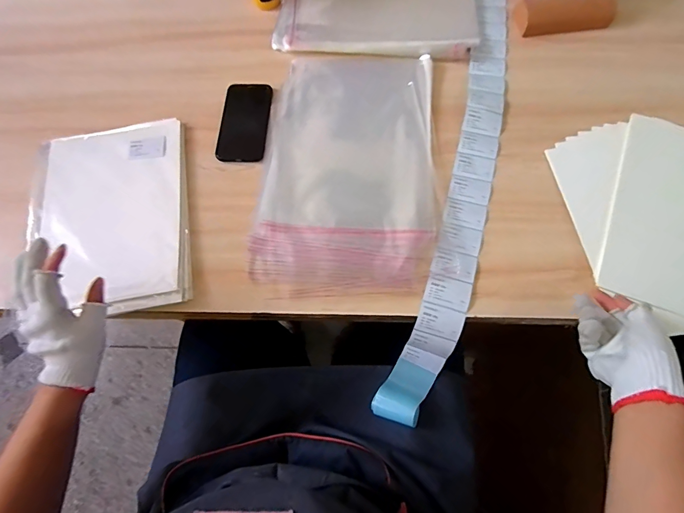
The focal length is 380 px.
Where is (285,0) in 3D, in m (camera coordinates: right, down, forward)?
(-0.101, -0.461, 0.690)

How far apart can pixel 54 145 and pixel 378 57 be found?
541 mm

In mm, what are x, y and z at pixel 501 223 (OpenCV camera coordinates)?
(230, -48, 552)

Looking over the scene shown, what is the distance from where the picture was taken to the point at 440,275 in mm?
519

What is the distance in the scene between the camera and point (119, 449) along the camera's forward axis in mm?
1162

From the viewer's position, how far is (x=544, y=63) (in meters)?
0.640

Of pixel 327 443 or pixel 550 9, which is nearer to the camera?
pixel 327 443

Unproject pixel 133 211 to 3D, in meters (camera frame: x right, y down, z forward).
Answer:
(-0.302, -0.065, 0.555)

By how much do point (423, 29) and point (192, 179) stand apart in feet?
1.567

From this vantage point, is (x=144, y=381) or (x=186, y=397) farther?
(x=144, y=381)

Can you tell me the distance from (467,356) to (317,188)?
0.876 m

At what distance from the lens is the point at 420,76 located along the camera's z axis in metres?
0.624

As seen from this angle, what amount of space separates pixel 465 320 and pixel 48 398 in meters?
0.487

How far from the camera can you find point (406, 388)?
55.1 centimetres

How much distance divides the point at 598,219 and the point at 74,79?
2.825 ft

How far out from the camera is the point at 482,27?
0.673 m

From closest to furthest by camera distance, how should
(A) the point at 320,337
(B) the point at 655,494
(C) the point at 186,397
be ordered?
(B) the point at 655,494, (C) the point at 186,397, (A) the point at 320,337

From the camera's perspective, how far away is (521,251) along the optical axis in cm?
54.0

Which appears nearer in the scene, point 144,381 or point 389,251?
point 389,251

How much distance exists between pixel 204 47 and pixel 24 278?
18.46 inches

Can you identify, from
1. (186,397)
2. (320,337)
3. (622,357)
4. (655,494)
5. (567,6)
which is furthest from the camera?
(320,337)

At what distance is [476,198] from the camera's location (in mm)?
565

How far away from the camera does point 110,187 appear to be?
0.570 m
